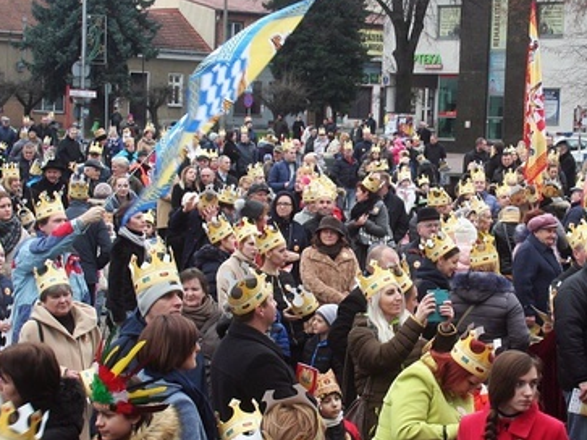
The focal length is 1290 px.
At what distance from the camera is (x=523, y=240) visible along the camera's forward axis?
38.4 ft

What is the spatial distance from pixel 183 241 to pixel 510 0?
31.5 meters

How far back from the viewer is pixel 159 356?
18.4ft

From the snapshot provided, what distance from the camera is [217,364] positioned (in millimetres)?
6305

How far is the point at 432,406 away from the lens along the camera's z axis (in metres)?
5.94

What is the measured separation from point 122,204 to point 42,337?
6.80 metres

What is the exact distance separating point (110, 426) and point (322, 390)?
1.46 meters

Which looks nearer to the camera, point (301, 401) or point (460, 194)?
point (301, 401)

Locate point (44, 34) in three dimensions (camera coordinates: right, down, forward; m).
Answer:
(-10.62, -7.92, 56.19)

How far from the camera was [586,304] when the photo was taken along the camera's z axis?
8.31 m

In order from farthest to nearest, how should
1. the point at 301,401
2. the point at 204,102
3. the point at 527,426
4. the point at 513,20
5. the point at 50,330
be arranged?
1. the point at 513,20
2. the point at 204,102
3. the point at 50,330
4. the point at 527,426
5. the point at 301,401

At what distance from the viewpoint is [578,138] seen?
3747 centimetres

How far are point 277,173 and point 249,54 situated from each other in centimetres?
827

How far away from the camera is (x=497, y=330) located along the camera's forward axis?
26.6ft

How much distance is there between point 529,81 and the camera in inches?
784

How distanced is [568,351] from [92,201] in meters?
7.00

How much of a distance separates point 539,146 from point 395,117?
1889 cm

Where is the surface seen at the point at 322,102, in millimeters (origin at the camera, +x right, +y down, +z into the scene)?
(1210, -4856, 53608)

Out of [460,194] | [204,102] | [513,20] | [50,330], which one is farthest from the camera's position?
[513,20]

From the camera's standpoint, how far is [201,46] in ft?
242

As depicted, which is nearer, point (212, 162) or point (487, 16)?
point (212, 162)

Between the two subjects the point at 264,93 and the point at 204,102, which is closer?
the point at 204,102

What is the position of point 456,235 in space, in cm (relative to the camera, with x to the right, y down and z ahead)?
(136, 13, 1068)
